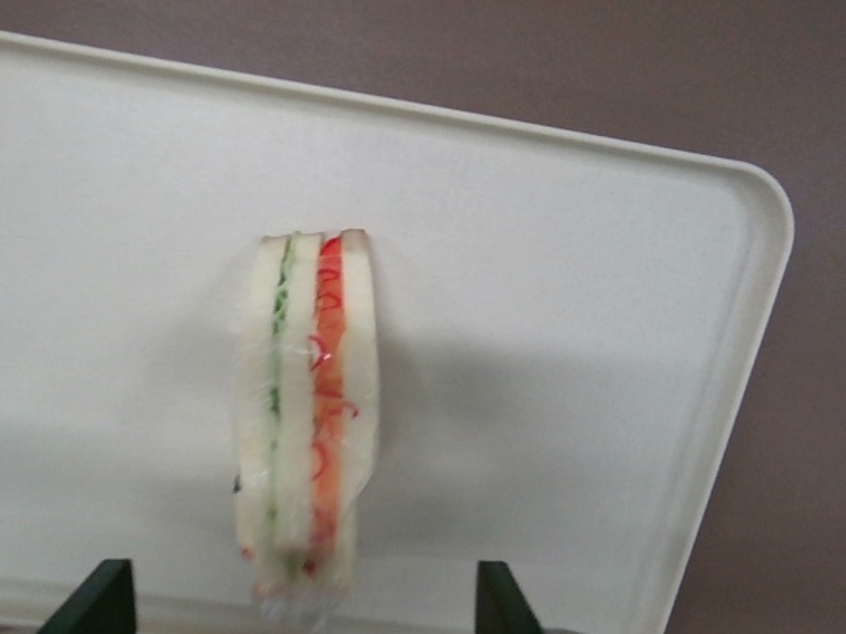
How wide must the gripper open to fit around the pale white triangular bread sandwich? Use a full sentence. The pale white triangular bread sandwich is approximately 1.9 inches in width.
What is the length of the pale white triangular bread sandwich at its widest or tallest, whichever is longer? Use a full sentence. Lengthwise, the pale white triangular bread sandwich comes in at around 5.8 inches.
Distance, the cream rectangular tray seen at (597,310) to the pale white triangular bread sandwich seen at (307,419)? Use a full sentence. A straight line from the cream rectangular tray to the pale white triangular bread sandwich would be 6.1 inches long.
